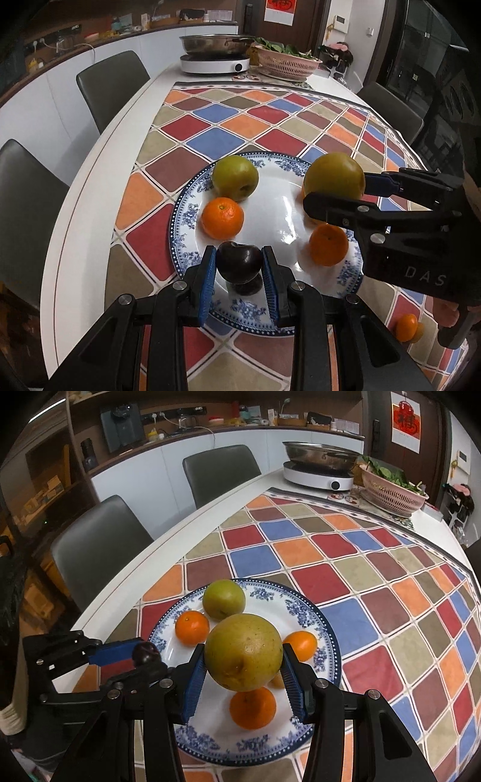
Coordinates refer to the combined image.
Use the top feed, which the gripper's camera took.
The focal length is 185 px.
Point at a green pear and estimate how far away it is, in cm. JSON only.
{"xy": [235, 177], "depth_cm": 17.4}
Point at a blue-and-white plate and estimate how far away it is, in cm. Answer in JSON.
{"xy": [186, 211], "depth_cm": 18.3}
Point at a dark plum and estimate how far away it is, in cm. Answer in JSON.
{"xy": [239, 262], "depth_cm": 10.3}
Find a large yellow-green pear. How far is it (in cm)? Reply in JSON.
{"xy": [333, 177], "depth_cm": 11.0}
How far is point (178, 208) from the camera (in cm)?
18.2
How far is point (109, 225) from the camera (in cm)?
17.4
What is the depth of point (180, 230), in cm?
17.0
